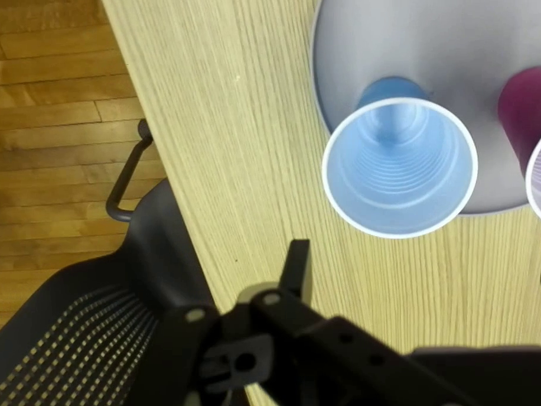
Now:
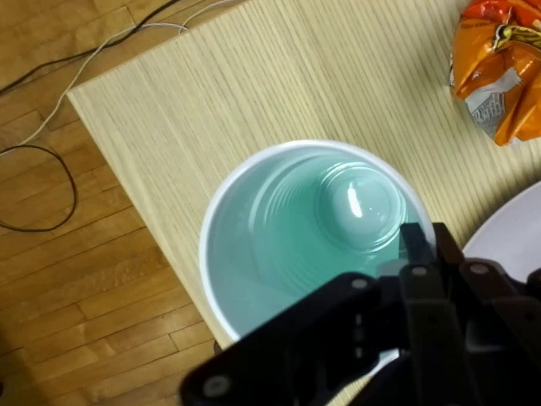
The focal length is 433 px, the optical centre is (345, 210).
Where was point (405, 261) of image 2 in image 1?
on the gripper
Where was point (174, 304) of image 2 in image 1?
[105, 69]
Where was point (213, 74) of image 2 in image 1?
out of view
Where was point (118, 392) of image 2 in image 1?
[32, 146]
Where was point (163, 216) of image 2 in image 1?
out of view
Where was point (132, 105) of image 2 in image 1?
out of view
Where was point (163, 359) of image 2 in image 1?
[84, 126]
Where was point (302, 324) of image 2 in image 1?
on the gripper
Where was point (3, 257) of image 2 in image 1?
out of view
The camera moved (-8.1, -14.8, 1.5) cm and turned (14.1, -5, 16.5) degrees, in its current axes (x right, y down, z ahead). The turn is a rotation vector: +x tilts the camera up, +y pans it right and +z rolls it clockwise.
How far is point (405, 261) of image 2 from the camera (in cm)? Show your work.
Same point in image 1: it moves with the camera, so can't triangulate
Depth by eye ≈ 14.8 cm
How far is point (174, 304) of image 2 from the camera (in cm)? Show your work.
Same point in image 1: (105, 69)
Lens distortion: small
Without the rotation = (105, 69) rotated by (-14.1, 5, -16.5) degrees = (145, 245)
Disparity in y = 245 - 304 = -59 px
Pixels from centre = 245 - 210 = 35 px
Depth = (focal length · move down - pixels from centre · move ahead) / disparity = (433 · (-14.8) - 35 · 1.5) / (-59) = (-6408.4 - 52.5) / (-59) = -6460.9 / (-59) = 109.5 cm
